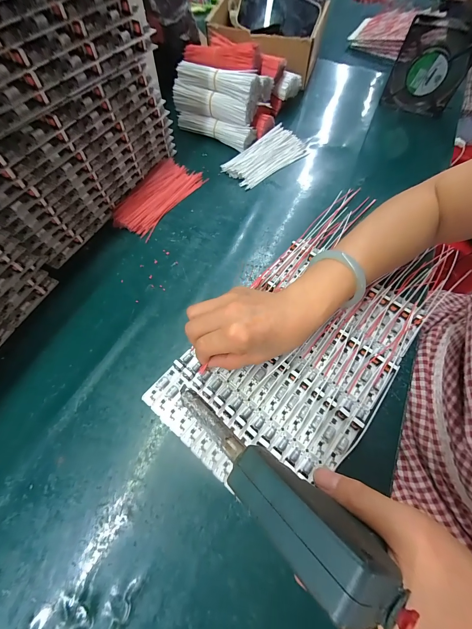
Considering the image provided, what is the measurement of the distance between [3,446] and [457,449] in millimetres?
467

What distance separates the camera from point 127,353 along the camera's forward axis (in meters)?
0.302

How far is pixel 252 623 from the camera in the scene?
0.210 metres

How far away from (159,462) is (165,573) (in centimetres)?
8.3

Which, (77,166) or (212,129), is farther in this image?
(212,129)

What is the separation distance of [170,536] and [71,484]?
0.106 m

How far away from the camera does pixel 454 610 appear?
0.132 metres

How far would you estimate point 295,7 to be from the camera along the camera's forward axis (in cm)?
52.1

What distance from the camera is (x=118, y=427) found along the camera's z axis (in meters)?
0.269

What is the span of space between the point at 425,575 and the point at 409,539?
14 millimetres

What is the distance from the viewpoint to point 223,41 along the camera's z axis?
1.564 ft

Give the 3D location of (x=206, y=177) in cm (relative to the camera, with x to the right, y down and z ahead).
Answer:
(-5.0, -23.3, 44.4)

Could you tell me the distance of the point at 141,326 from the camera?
31.8 cm

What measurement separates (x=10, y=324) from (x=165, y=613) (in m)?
0.327

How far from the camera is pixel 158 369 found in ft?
0.975

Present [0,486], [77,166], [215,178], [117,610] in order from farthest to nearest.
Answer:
[215,178] → [77,166] → [0,486] → [117,610]

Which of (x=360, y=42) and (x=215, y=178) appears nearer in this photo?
(x=215, y=178)

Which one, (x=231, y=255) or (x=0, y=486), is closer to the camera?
(x=0, y=486)

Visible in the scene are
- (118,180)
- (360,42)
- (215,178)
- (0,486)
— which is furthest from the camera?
(360,42)

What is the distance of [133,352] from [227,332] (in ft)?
0.450

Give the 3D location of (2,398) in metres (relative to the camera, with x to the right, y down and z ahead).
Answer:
(-0.252, 0.091, 0.282)

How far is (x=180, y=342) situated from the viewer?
0.310 m

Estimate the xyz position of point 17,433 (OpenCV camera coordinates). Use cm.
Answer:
(-22.4, 12.2, 26.8)
